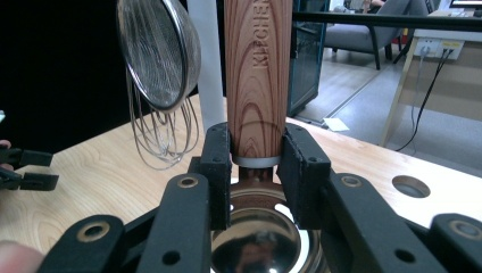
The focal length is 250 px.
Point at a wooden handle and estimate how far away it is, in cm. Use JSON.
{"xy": [256, 18], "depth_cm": 8.3}
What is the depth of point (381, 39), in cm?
259.2
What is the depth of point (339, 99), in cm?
213.6
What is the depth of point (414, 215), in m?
0.328
